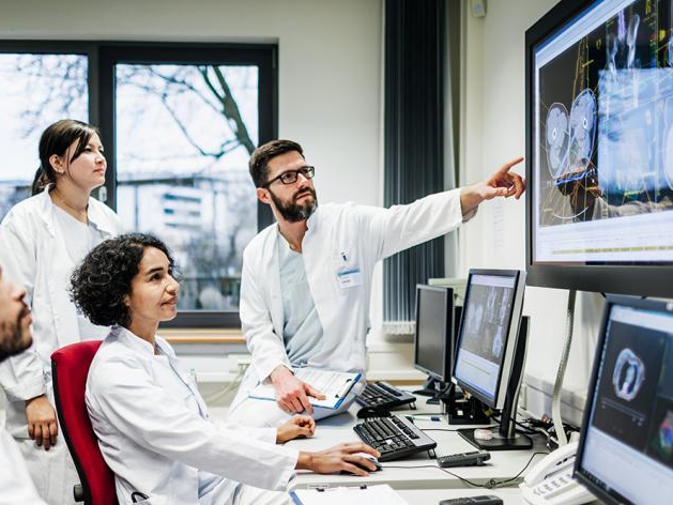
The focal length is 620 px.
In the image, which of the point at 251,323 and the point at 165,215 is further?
the point at 165,215

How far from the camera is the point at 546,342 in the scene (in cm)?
213

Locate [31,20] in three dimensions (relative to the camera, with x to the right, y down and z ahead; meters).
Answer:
(-1.53, -1.16, 3.05)

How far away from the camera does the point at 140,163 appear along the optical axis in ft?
10.7

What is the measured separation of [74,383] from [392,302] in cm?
188

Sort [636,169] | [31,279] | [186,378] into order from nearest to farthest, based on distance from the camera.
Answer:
[636,169], [186,378], [31,279]

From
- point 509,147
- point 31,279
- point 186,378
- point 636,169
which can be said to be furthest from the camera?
point 509,147

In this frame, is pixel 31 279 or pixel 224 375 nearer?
pixel 31 279

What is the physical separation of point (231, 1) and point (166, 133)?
758mm

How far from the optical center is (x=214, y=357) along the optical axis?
3.10 meters

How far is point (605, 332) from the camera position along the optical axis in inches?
40.4

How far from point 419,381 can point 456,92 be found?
143 cm

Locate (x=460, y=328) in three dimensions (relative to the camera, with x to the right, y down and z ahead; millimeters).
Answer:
(370, 229, 1878)

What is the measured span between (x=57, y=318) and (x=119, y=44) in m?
1.78

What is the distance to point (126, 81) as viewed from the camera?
10.7ft

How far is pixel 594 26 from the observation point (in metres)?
1.48

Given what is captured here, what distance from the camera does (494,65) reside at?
108 inches

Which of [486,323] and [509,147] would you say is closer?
[486,323]

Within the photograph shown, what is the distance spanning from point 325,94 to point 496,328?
1.95 metres

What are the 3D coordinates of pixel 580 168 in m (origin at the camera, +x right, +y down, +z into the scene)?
(0.59, -0.20, 1.53)

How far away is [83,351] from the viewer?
57.7 inches

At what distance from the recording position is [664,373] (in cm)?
86

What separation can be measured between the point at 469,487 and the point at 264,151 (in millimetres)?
1385
